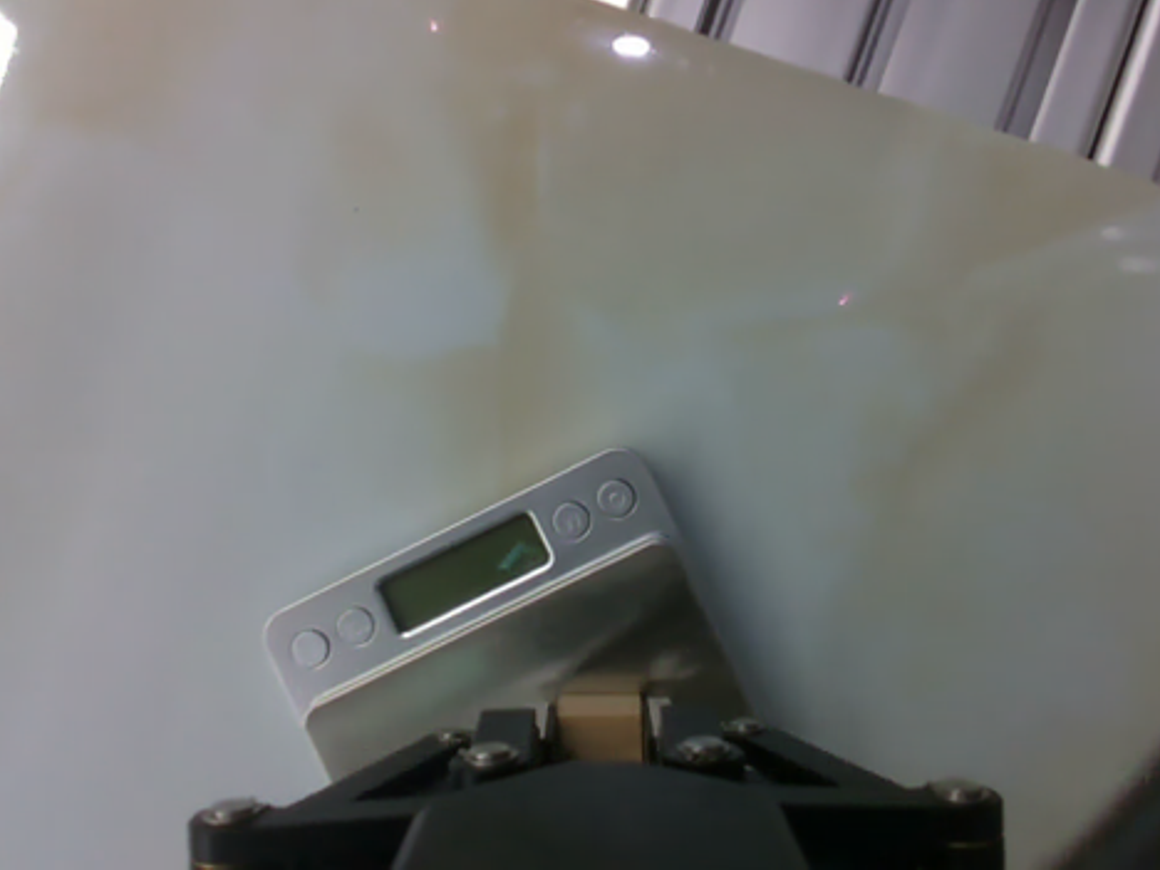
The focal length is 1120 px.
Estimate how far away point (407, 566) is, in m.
0.28
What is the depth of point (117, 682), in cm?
29.0
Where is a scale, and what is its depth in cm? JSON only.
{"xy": [536, 608], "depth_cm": 27.0}
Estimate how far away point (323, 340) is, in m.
0.29
